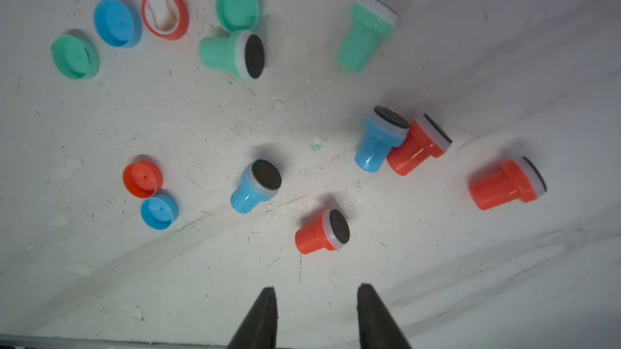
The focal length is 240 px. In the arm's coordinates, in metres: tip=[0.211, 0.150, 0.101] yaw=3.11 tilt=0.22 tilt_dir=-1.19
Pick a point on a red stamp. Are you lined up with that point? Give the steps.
Red stamp: at (321, 232)
Spot straight below the gripper: (328, 205)
Gap right in the picture: about -0.004 m
Gap up in the picture: about -0.013 m
Picture right, in the arm's axes = (cos(yaw), sin(yaw)) = (cos(3.11), sin(3.11)) = (-1.000, 0.032)
Picture up, in the arm's axes = (-sin(yaw), cos(yaw)) = (-0.032, -1.000)
Move = gap right * picture right + gap up * picture up = -0.004 * (-1.000, 0.032) + (-0.013) * (-0.032, -1.000) = (0.004, 0.013) m
Target = tip + move = (0.211, 0.150) + (0.004, 0.013) = (0.215, 0.163) m
Distance to move = sqrt(0.004^2 + 0.013^2) = 0.014 m
Lined up (within 0.02 m)? 0.014 < 0.02, so yes
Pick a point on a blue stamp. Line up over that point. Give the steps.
Blue stamp: at (254, 187)
Spot straight below the gripper: (328, 205)
Gap right in the picture: about -0.047 m
Gap up in the picture: about 0.018 m
Picture right, in the arm's axes = (cos(yaw), sin(yaw)) = (cos(3.11), sin(3.11)) = (-1.000, 0.032)
Picture up, in the arm's axes = (-sin(yaw), cos(yaw)) = (-0.032, -1.000)
Move = gap right * picture right + gap up * picture up = -0.047 * (-1.000, 0.032) + 0.018 * (-0.032, -1.000) = (0.046, -0.020) m
Target = tip + move = (0.211, 0.150) + (0.046, -0.020) = (0.257, 0.130) m
Distance to move = sqrt(0.046^2 + (-0.020)^2) = 0.050 m
Lined up before moving (within 0.02 m)? 0.050 >= 0.02, so no
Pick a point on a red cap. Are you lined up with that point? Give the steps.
Red cap: at (142, 179)
Spot straight below the gripper: (328, 205)
Gap right in the picture: about -0.145 m
Gap up in the picture: about 0.010 m
Picture right, in the arm's axes = (cos(yaw), sin(yaw)) = (cos(3.11), sin(3.11)) = (-1.000, 0.032)
Picture up, in the arm's axes = (-sin(yaw), cos(yaw)) = (-0.032, -1.000)
Move = gap right * picture right + gap up * picture up = -0.145 * (-1.000, 0.032) + 0.010 * (-0.032, -1.000) = (0.145, -0.015) m
Target = tip + move = (0.211, 0.150) + (0.145, -0.015) = (0.356, 0.135) m
Distance to move = sqrt(0.145^2 + (-0.015)^2) = 0.146 m
Lined up (within 0.02 m)? 0.146 >= 0.02, so no
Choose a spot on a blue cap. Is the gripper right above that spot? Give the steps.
Blue cap: at (159, 211)
Spot straight below the gripper: (328, 205)
Gap right in the picture: about -0.135 m
Gap up in the picture: about -0.013 m
Picture right, in the arm's axes = (cos(yaw), sin(yaw)) = (cos(3.11), sin(3.11)) = (-1.000, 0.032)
Picture up, in the arm's axes = (-sin(yaw), cos(yaw)) = (-0.032, -1.000)
Move = gap right * picture right + gap up * picture up = -0.135 * (-1.000, 0.032) + (-0.013) * (-0.032, -1.000) = (0.135, 0.009) m
Target = tip + move = (0.211, 0.150) + (0.135, 0.009) = (0.346, 0.159) m
Distance to move = sqrt(0.135^2 + 0.009^2) = 0.135 m
Lined up (within 0.02 m)? 0.135 >= 0.02, so no
